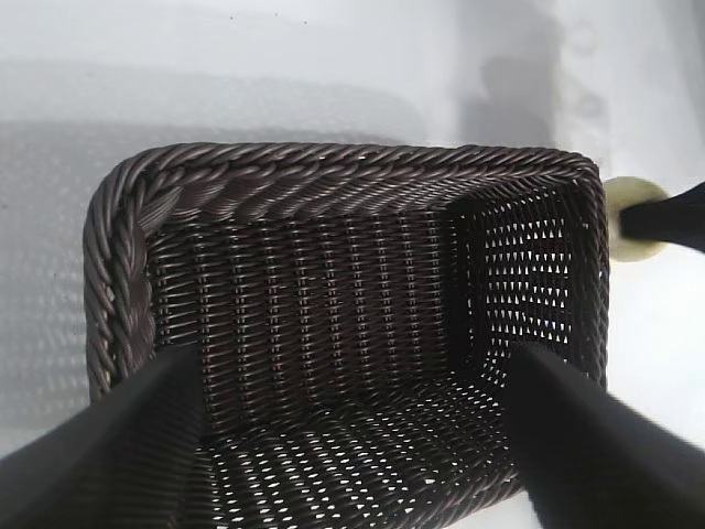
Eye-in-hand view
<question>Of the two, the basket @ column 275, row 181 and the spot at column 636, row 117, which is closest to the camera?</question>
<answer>the basket @ column 275, row 181</answer>
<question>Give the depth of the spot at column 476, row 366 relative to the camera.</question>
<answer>15.3 in</answer>
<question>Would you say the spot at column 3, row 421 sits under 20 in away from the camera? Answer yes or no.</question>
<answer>yes</answer>
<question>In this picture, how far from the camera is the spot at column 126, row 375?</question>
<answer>7.9 in</answer>
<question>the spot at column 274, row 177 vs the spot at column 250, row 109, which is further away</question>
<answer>the spot at column 250, row 109</answer>
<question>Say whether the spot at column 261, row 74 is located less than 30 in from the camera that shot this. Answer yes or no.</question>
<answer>yes</answer>
